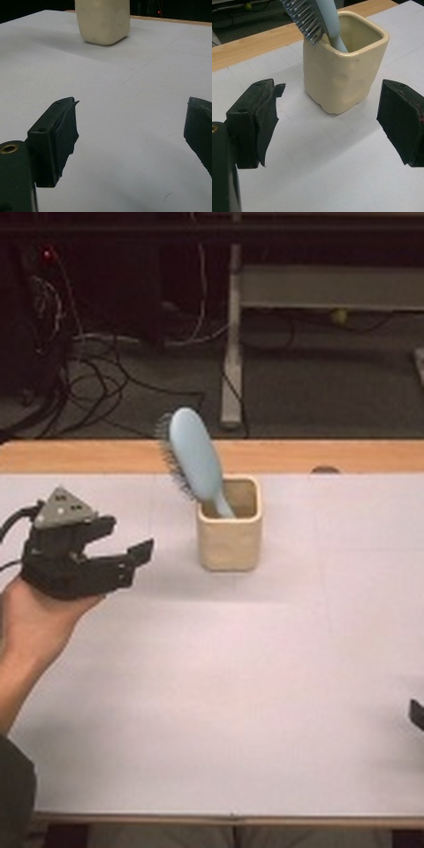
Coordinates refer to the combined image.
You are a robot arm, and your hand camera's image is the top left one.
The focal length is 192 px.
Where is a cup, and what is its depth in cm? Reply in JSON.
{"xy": [102, 20], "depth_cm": 31.8}
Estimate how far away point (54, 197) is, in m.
0.137
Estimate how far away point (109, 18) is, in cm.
31.9
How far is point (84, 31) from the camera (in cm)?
35.2
